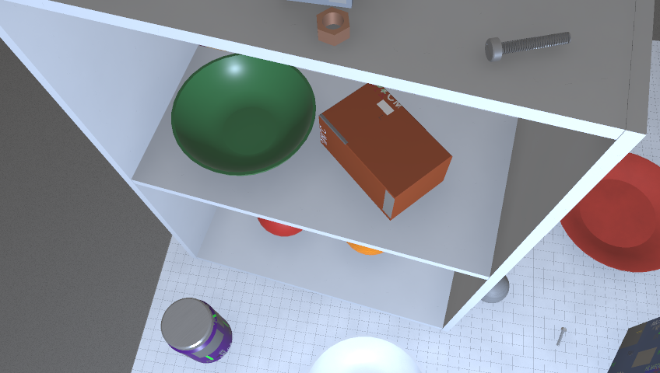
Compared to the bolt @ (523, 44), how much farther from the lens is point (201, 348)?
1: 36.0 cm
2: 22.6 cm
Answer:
1
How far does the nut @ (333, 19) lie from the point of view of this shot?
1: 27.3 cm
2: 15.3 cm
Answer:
1
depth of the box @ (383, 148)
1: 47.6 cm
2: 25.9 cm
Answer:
1
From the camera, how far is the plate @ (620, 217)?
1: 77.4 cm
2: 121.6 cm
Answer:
1
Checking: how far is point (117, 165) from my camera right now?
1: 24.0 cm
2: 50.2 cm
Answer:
2
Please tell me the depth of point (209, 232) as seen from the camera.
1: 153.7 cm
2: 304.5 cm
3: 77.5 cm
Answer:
3
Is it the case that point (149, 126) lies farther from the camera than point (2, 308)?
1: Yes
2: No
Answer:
2
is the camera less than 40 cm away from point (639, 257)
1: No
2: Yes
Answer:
1
